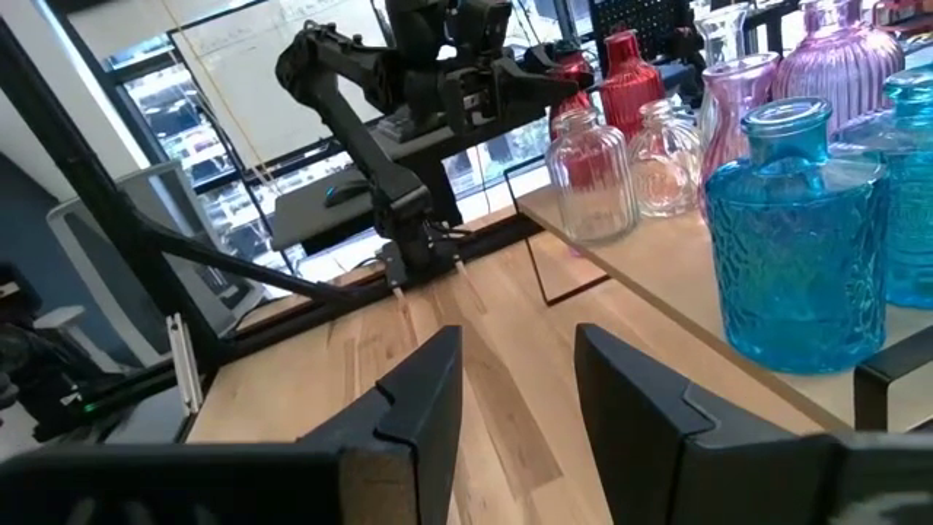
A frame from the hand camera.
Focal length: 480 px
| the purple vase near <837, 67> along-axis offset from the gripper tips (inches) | 7.2 |
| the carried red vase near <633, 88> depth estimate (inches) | 17.4 |
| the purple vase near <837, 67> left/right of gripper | right |
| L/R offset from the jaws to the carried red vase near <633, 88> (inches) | right: 5.3 |
